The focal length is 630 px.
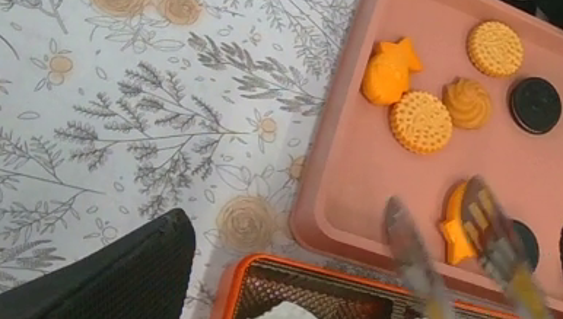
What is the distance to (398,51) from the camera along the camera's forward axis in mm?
455

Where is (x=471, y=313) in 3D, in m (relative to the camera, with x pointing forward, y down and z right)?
(0.408, 0.104, 0.128)

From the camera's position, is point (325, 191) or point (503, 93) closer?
point (325, 191)

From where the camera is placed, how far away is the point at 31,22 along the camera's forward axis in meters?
0.43

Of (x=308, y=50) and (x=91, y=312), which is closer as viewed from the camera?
(x=91, y=312)

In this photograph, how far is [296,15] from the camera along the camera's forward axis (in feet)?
1.57

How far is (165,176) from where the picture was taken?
0.43 m

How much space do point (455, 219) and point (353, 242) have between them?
0.08m

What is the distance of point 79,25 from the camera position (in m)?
0.44

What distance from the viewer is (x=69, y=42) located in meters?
0.43

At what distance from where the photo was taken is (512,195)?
18.42 inches

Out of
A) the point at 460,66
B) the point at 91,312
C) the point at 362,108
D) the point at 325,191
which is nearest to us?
the point at 91,312

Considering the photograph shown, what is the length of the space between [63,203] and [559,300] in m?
0.34

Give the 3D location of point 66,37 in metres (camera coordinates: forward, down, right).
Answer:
(0.433, -0.080, -0.137)

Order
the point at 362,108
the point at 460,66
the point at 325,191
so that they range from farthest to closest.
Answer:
the point at 460,66 → the point at 362,108 → the point at 325,191

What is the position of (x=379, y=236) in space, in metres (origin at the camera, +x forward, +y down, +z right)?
(0.435, 0.054, 0.070)

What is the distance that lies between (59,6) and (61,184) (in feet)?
0.39

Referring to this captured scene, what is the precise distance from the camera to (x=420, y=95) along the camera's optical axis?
0.46m

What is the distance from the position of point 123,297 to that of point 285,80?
0.36m

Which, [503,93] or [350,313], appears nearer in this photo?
[350,313]

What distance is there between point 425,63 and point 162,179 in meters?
0.21

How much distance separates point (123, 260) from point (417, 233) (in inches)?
13.64

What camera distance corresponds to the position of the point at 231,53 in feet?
1.50
